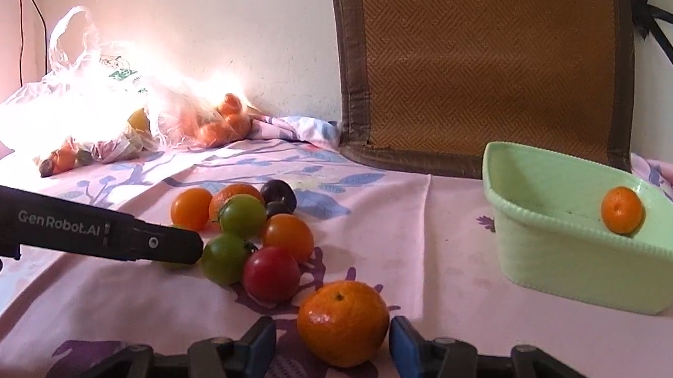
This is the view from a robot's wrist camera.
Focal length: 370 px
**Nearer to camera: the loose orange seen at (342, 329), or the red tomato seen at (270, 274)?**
loose orange

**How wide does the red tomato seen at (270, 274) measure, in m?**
0.029

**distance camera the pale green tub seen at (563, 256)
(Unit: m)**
0.172

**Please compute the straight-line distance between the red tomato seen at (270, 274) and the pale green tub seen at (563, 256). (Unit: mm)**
155

